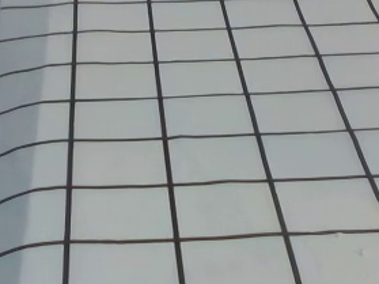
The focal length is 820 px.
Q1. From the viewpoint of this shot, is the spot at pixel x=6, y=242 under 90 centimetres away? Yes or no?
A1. yes

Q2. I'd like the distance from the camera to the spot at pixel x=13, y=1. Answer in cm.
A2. about 59.4 centimetres

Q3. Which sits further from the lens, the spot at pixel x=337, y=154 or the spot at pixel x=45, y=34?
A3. the spot at pixel x=45, y=34

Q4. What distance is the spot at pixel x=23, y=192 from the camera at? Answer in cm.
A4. about 41.4 centimetres

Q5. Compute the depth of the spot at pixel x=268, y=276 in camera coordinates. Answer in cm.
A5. about 36.1 centimetres

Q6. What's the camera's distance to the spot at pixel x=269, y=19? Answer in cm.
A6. about 57.7 centimetres

